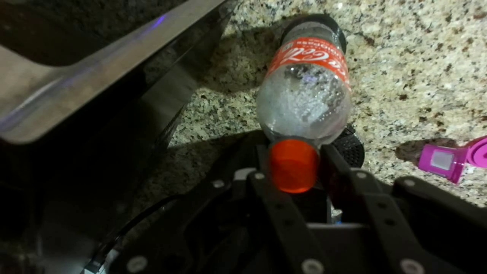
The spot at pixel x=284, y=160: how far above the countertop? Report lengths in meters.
Its height is 0.226m.
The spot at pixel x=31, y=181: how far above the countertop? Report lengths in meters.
Its height is 0.293m.
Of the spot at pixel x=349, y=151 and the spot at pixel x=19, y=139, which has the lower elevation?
The spot at pixel x=349, y=151 is lower.
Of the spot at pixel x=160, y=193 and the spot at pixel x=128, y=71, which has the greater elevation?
The spot at pixel x=128, y=71 is higher.
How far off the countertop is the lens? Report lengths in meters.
The camera is at 0.344m.
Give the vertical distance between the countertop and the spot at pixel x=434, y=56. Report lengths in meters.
Its height is 0.000m.
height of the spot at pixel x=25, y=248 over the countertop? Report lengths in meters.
Its height is 0.301m.
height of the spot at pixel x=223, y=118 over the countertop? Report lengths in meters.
Its height is 0.000m.
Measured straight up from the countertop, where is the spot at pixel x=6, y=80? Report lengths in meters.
It's 0.277m up.
